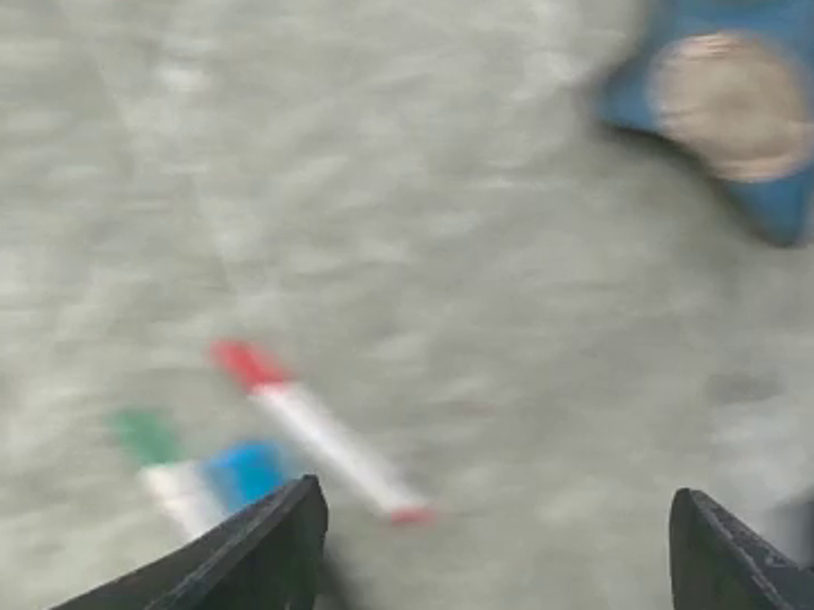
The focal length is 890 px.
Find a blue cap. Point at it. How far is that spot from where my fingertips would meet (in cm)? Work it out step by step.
Where the fingertips would meet: at (497, 506), depth ≈ 14.9 cm
Blue cap: at (247, 473), depth ≈ 40.8 cm
Ahead = object depth - fingertip depth = 40.8 - 14.9 = 25.9 cm
Right of the fingertips ≈ -12.6 cm
Down from the fingertips ≈ 1.6 cm
Straight-line distance = √(ahead² + right² + down²) = √(25.9² + (-12.6)² + 1.6²) = 28.8 cm
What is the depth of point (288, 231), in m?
0.452
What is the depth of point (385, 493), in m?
0.423
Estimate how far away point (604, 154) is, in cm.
51.7
